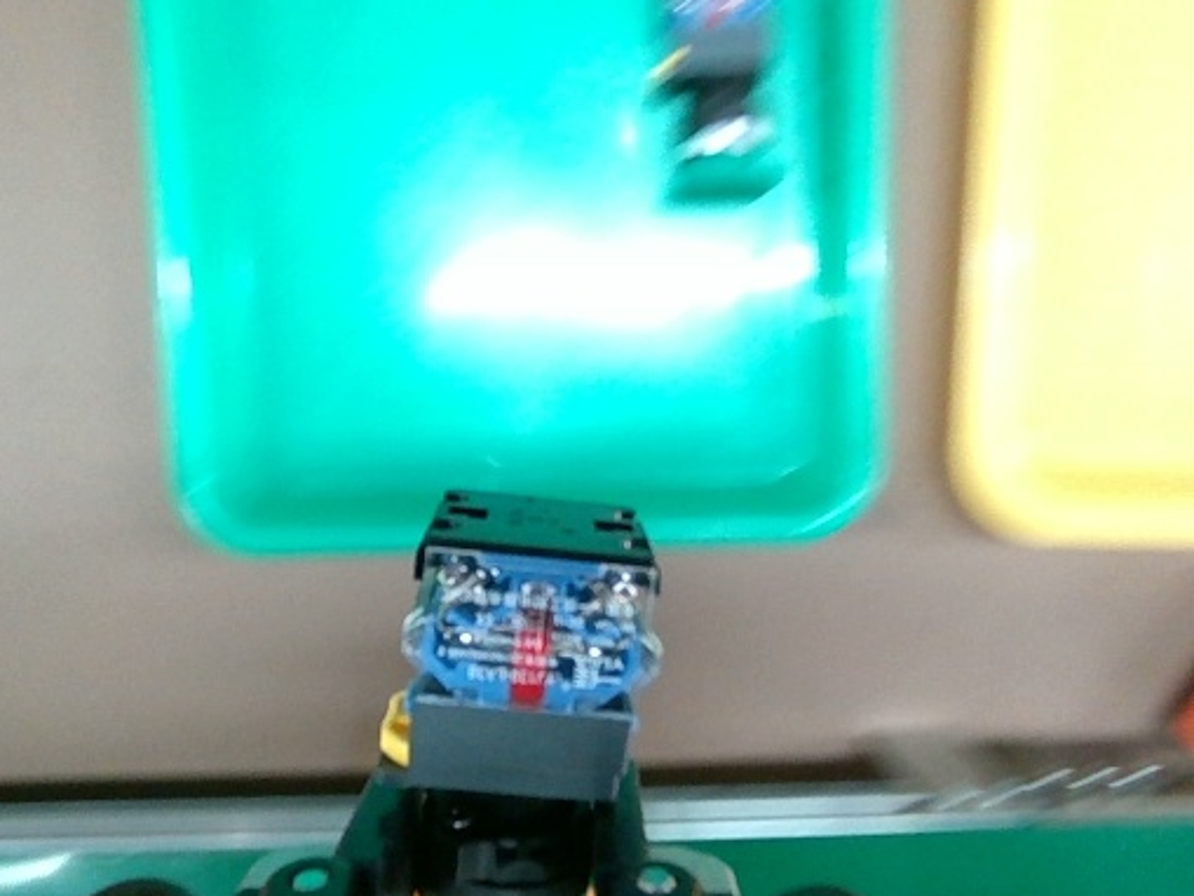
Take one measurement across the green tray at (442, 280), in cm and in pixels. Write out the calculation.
Actual size ≈ 25.1 cm
Opposite edges: (158, 235), (885, 235)
Apparent size = 885 − 158 = 727 px
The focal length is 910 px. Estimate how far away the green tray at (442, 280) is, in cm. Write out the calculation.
Distance = focal length × actual size ÷ apparent size = 910 × 25.1 ÷ 727 = 31.4 cm
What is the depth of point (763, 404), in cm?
33.8
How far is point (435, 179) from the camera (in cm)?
33.0
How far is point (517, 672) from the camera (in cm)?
13.4
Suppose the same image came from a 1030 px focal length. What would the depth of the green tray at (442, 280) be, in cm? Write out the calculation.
Distance = focal length × actual size ÷ apparent size = 1030 × 25.1 ÷ 727 = 35.6 cm
